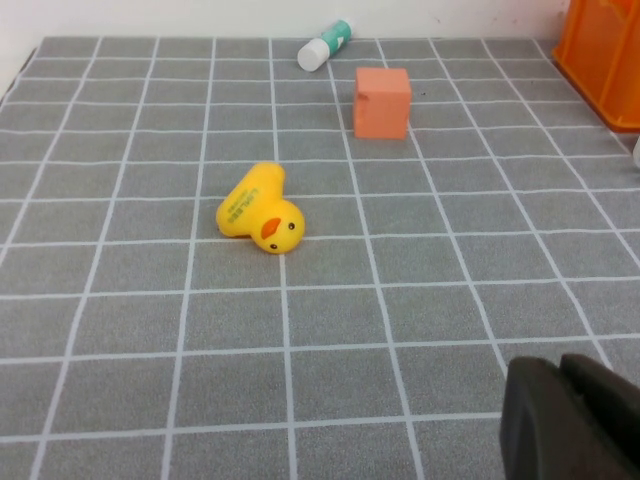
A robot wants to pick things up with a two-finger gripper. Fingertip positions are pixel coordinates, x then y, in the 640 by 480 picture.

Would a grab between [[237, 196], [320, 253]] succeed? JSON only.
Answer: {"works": true}

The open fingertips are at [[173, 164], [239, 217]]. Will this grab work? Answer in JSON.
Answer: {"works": false, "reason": "finger_hits_object"}

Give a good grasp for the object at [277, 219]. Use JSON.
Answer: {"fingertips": [[196, 230], [323, 227]]}

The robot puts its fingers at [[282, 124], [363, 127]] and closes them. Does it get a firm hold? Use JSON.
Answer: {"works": false, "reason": "finger_hits_object"}

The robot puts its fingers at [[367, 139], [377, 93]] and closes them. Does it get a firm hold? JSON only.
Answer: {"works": true}

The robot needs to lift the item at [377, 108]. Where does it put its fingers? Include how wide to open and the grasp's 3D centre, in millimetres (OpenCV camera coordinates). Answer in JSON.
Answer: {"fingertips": [[339, 113], [418, 116]], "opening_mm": 57, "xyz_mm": [45, -98, 440]}

